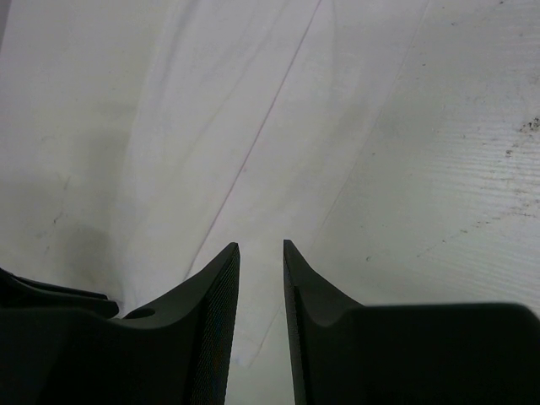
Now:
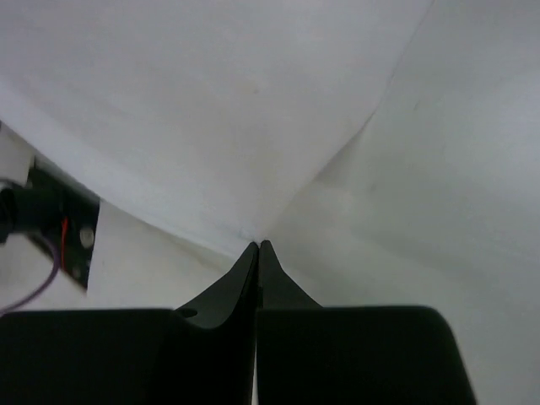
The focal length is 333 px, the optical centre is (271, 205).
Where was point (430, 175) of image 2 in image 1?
hidden
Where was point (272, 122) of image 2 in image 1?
hidden
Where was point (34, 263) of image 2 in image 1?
out of view
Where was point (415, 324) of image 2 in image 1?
on the gripper
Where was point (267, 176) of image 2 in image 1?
hidden
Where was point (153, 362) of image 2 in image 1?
on the gripper
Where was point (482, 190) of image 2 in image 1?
hidden
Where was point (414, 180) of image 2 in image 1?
hidden
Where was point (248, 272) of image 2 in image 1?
on the gripper
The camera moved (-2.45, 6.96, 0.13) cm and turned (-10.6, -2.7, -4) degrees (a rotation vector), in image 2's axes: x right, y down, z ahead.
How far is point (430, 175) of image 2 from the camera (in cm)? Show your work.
Same point in image 1: hidden, so can't triangulate
Depth by eye: about 20.8 cm
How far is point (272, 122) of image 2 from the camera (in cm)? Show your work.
Same point in image 1: hidden, so can't triangulate
Depth by eye: about 26.9 cm
